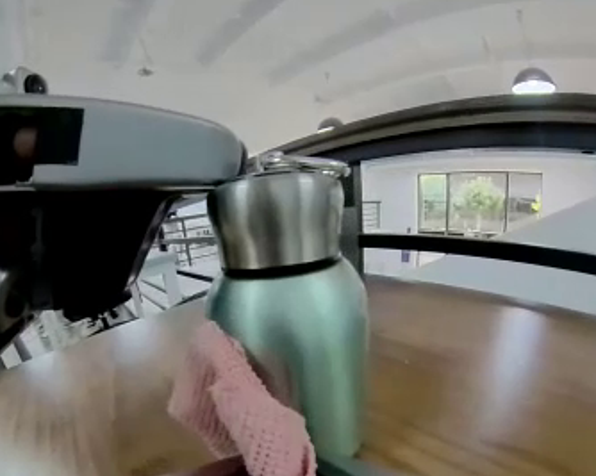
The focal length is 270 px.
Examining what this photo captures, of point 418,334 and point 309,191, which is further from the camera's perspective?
point 418,334

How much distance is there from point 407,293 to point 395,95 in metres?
6.341

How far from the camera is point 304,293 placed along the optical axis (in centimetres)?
9.0

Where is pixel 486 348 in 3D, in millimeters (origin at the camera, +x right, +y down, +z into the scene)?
(175, 90, 206)

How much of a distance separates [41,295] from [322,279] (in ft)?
0.503

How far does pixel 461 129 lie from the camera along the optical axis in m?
0.423

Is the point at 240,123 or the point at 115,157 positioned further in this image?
the point at 240,123

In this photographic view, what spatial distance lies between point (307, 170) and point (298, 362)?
0.225ft

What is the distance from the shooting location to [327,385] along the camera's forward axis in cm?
8.9

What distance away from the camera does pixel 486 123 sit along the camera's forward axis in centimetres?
39.1

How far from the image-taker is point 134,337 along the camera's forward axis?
11.95 inches

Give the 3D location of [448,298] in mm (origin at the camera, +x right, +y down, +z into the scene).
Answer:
(206, 73, 338)

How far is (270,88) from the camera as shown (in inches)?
210.02

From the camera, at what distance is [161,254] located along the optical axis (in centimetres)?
114.1

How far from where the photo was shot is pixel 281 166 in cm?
10.2

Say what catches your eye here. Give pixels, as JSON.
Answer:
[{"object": "cloth", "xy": [245, 396]}]

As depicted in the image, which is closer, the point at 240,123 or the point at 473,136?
the point at 473,136

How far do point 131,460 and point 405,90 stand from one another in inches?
259.36
